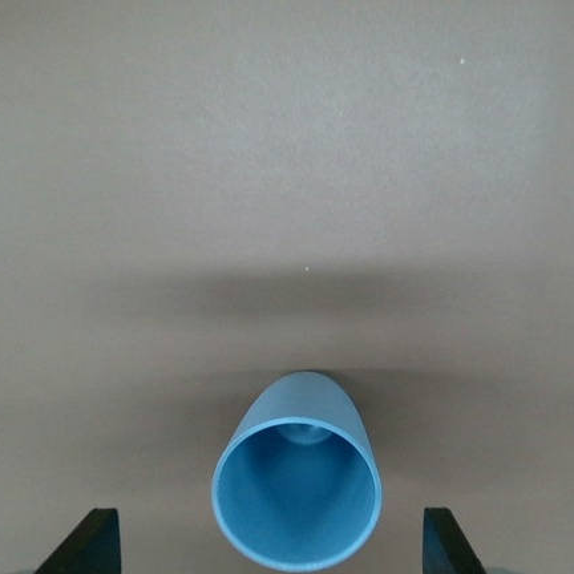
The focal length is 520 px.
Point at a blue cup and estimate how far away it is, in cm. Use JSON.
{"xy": [296, 481], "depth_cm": 31.4}
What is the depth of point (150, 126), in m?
0.283
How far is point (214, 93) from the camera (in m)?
0.277
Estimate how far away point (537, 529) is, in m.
0.346
